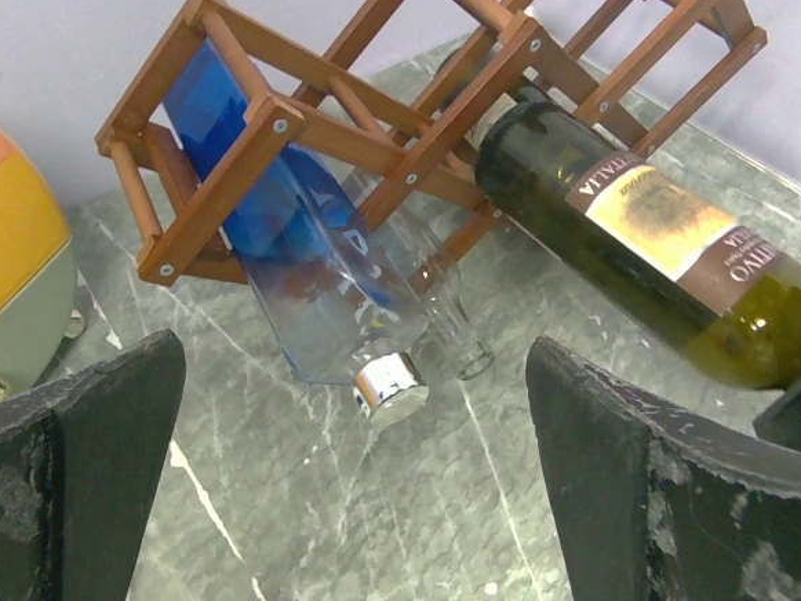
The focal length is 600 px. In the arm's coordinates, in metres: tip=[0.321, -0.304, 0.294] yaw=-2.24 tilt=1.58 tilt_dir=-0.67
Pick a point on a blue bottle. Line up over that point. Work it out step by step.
Blue bottle: pixel (341, 303)
Where the gripper would land: (363, 593)
Gap right in the image ~ -0.012 m
Gap up in the image ~ 0.096 m
Image right, in the arm's axes = (cos(yaw), sin(yaw)) = (cos(-2.24), sin(-2.24)) = (-0.620, -0.784)
Image up, in the arm's axes = (-sin(yaw), cos(yaw)) = (0.784, -0.620)
Move = gap right * image right + gap up * image up = -0.012 * (-0.620, -0.784) + 0.096 * (0.784, -0.620) = (0.083, -0.050) m
New position = tip + move = (0.321, -0.304) + (0.083, -0.050) = (0.404, -0.354) m
Distance to move = sqrt(0.083**2 + (-0.050)**2) = 0.097 m
Already lined up (within 0.02 m)? 0.097 >= 0.02, so no
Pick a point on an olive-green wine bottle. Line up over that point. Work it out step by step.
Olive-green wine bottle: pixel (677, 262)
Where the gripper would land: (363, 593)
Gap right in the image ~ 0.159 m
Gap up in the image ~ 0.117 m
Image right, in the arm's axes = (cos(yaw), sin(yaw)) = (cos(-2.24), sin(-2.24)) = (-0.620, -0.784)
Image up, in the arm's axes = (-sin(yaw), cos(yaw)) = (0.784, -0.620)
Move = gap right * image right + gap up * image up = 0.159 * (-0.620, -0.784) + 0.117 * (0.784, -0.620) = (-0.007, -0.197) m
New position = tip + move = (0.321, -0.304) + (-0.007, -0.197) = (0.314, -0.501) m
Distance to move = sqrt((-0.007)**2 + (-0.197)**2) = 0.197 m
Already lined up (within 0.02 m)? 0.197 >= 0.02, so no
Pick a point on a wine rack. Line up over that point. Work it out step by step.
Wine rack: pixel (425, 166)
Where the gripper would land: (363, 593)
Gap right in the image ~ 0.035 m
Gap up in the image ~ 0.205 m
Image right, in the arm's axes = (cos(yaw), sin(yaw)) = (cos(-2.24), sin(-2.24)) = (-0.620, -0.784)
Image up, in the arm's axes = (-sin(yaw), cos(yaw)) = (0.784, -0.620)
Move = gap right * image right + gap up * image up = 0.035 * (-0.620, -0.784) + 0.205 * (0.784, -0.620) = (0.139, -0.155) m
New position = tip + move = (0.321, -0.304) + (0.139, -0.155) = (0.460, -0.459) m
Distance to move = sqrt(0.139**2 + (-0.155)**2) = 0.208 m
Already lined up (within 0.02 m)? 0.208 >= 0.02, so no
